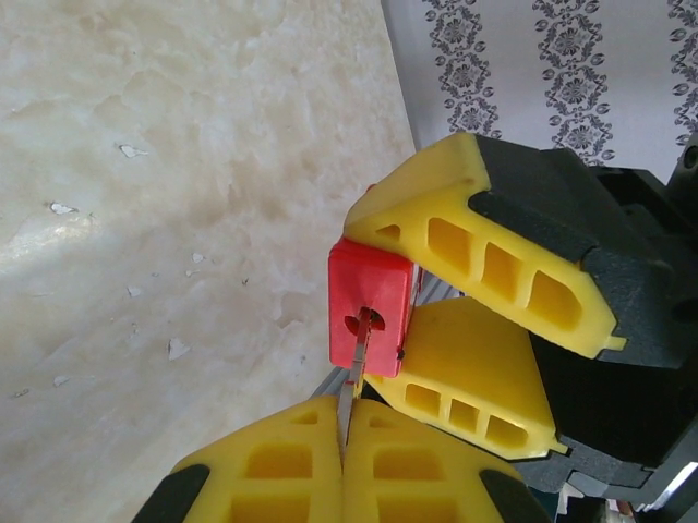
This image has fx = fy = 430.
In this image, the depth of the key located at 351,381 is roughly 3.5 inches.
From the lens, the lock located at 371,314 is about 4.3 inches away.
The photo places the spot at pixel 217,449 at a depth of 2.7 inches.
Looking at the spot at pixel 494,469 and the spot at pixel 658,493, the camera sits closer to the spot at pixel 494,469.
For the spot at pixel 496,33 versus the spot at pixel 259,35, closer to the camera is the spot at pixel 259,35.
